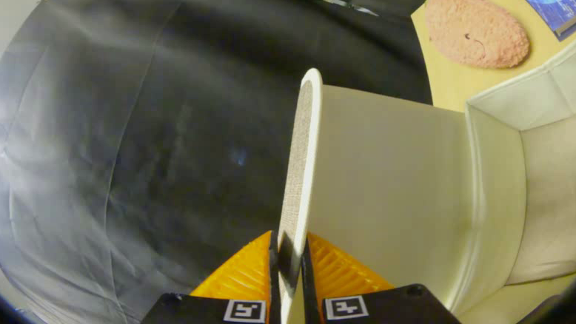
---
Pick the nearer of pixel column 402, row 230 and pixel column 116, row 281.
Pixel column 402, row 230.
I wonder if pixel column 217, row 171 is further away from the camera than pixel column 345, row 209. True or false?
True.
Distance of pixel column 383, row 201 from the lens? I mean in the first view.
155mm.
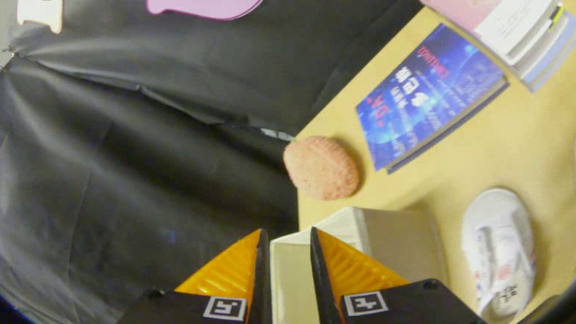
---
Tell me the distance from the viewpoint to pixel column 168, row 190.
612mm.
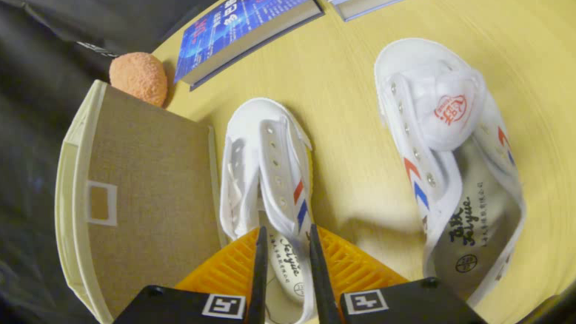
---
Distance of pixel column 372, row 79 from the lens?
224mm.
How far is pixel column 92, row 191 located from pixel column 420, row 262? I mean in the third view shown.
275mm.
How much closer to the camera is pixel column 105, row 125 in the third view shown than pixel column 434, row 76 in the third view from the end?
247mm.
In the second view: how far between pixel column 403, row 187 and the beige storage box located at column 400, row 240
147mm.
